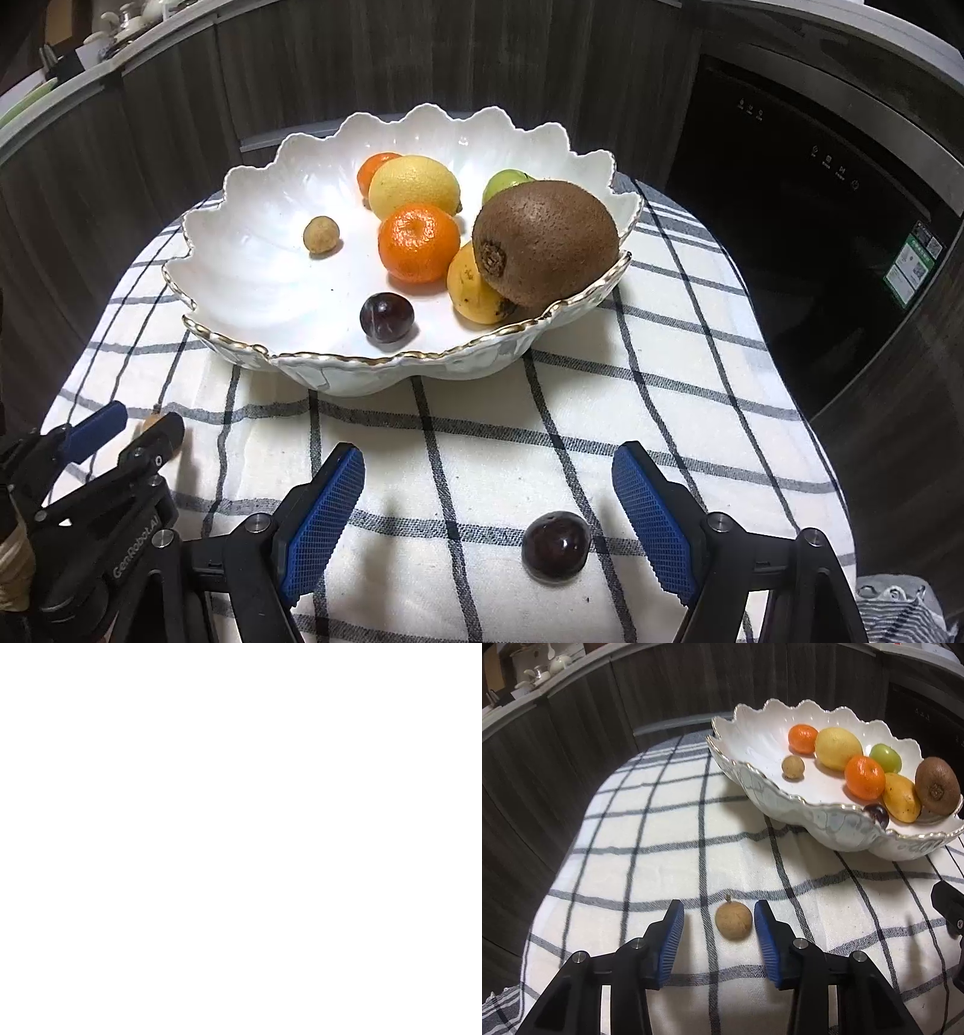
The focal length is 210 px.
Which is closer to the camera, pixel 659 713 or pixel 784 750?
pixel 784 750

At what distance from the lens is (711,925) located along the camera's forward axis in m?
0.124

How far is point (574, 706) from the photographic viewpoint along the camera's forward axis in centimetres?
53.4

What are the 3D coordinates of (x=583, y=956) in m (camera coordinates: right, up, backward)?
(-0.057, -0.046, -0.059)

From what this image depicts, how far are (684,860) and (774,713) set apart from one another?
0.794 feet

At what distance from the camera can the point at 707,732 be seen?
35.7 cm

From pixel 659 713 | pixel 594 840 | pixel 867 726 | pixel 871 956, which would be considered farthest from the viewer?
pixel 659 713

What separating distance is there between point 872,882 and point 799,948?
0.108m

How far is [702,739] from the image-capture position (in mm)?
336

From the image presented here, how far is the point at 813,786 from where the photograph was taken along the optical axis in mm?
202

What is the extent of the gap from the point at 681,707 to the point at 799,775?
627 millimetres

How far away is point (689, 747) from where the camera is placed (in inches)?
12.46

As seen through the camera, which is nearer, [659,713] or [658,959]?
[658,959]

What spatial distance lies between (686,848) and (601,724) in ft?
2.646

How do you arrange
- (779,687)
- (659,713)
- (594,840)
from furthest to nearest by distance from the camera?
1. (659,713)
2. (779,687)
3. (594,840)

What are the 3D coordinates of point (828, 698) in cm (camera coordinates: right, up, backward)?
(38.3, 51.8, -54.6)

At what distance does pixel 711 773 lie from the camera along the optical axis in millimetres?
248

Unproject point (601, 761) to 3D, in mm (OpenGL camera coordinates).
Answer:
(-547, 360, -764)

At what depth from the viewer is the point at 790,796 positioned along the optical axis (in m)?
0.110

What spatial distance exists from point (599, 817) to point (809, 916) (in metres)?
0.243

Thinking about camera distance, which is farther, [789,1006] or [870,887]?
[870,887]

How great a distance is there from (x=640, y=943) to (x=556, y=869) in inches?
36.47

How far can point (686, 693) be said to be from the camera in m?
0.580
